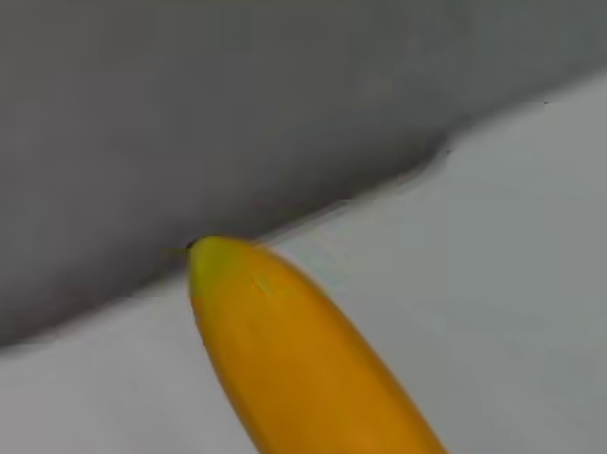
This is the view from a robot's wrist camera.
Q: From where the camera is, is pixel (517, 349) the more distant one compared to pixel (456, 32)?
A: Nope.
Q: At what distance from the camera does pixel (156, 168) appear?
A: Around 61.2 cm.
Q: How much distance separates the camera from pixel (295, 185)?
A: Roughly 68.5 cm from the viewpoint.
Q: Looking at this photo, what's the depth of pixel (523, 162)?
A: The camera is 70.4 cm from pixel (523, 162).
